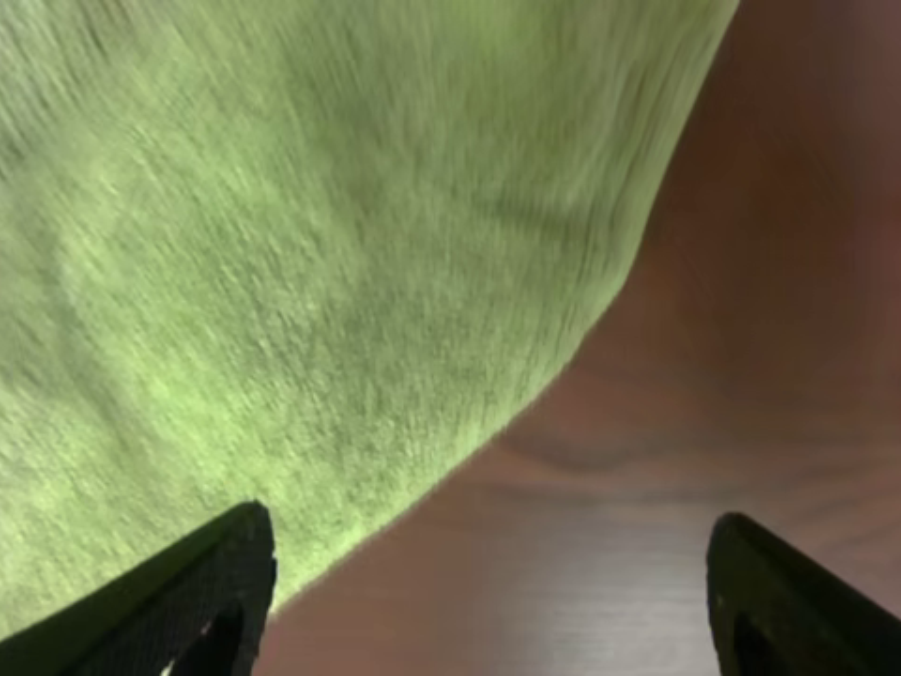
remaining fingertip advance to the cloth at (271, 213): 3.3 inches
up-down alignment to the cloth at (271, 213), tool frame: Up: 1.4 inches
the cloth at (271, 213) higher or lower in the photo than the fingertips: Higher
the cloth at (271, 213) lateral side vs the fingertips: Left
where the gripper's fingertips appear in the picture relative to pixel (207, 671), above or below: Above
